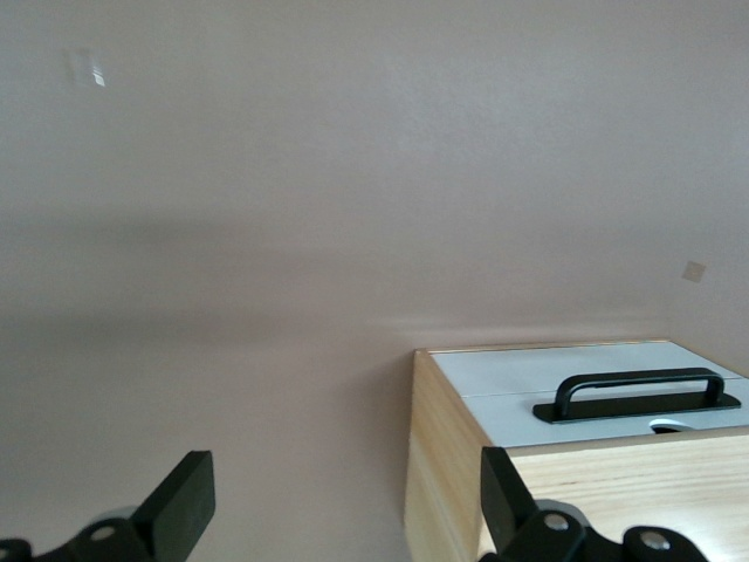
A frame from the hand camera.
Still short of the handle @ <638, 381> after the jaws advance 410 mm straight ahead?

No

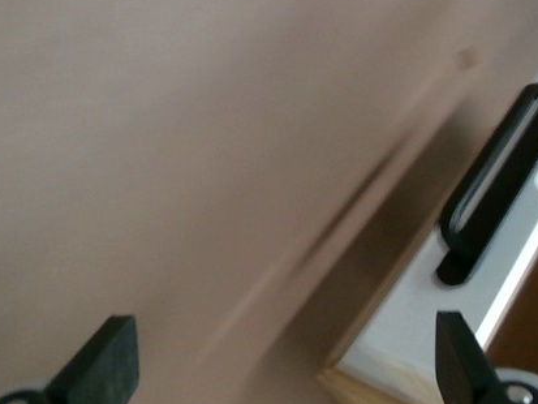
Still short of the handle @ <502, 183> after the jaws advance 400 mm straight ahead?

No

